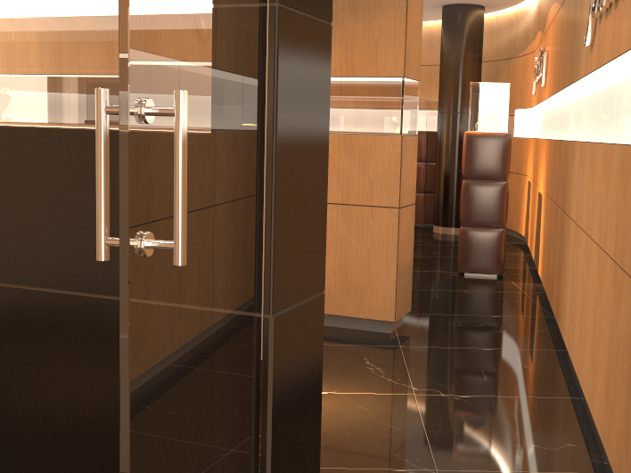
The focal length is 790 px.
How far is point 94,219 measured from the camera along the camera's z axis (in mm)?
2487

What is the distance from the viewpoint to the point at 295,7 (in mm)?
2267

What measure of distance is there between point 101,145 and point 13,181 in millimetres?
1273

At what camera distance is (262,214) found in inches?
87.7

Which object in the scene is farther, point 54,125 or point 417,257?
point 417,257

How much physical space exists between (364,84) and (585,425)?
2797mm

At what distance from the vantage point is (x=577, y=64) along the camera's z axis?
527cm

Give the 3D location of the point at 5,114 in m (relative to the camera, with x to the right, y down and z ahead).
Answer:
(-0.99, -0.39, 2.58)

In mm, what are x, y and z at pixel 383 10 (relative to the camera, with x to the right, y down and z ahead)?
(477, -1582, 5475)

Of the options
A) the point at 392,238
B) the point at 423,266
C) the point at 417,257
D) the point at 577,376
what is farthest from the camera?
the point at 417,257

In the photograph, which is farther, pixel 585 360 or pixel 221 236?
pixel 585 360

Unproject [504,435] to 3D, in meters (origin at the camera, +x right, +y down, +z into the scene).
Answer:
(0.94, 0.98, 3.88)

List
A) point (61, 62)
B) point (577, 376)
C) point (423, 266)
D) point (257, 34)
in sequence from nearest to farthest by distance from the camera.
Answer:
1. point (257, 34)
2. point (61, 62)
3. point (577, 376)
4. point (423, 266)

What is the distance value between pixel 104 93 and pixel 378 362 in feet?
12.6

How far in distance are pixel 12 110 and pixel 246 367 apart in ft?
3.80

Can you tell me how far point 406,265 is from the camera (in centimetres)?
587

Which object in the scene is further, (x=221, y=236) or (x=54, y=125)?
(x=54, y=125)

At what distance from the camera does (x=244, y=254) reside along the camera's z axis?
2.08m

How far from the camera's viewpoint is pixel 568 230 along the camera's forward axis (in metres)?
5.33

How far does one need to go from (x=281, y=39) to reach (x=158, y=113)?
85cm

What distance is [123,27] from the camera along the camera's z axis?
1.36 m

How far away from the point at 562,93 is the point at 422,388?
2974 mm

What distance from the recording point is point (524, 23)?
35.9 ft
